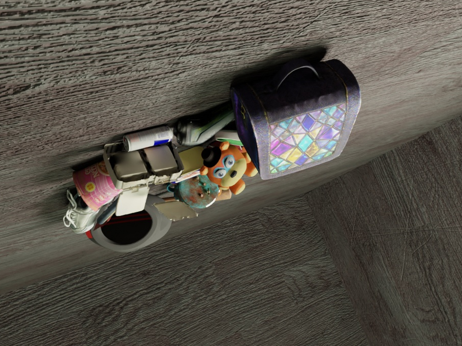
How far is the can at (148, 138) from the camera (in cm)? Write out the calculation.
Edges: (123, 144), (173, 132)
Real span: about 10.0 cm
Apparent span = sqrt((173 - 123)^2 + (144 - 132)^2) = 51 px
Focal length: about 470 px
Depth = focal length * real span / apparent span = 470 * 10.0 / 51 = 92.2 cm
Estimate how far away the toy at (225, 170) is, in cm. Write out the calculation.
Edges: (201, 153), (245, 187)
Real span: about 13.4 cm
Apparent span = sqrt((245 - 201)^2 + (187 - 153)^2) = 56 px
Depth = focal length * real span / apparent span = 470 * 13.4 / 56 = 112.5 cm
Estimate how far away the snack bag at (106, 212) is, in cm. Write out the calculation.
Edges: (117, 201), (94, 228)
Real span: about 9.3 cm
Apparent span = sqrt((117 - 94)^2 + (228 - 201)^2) = 35 px
Depth = focal length * real span / apparent span = 470 * 9.3 / 35 = 124.9 cm
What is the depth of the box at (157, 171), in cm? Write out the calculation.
Edges: (106, 169), (198, 169)
Real span: about 18.1 cm
Apparent span = 198 - 106 = 92 px
Depth = focal length * real span / apparent span = 470 * 18.1 / 92 = 92.5 cm
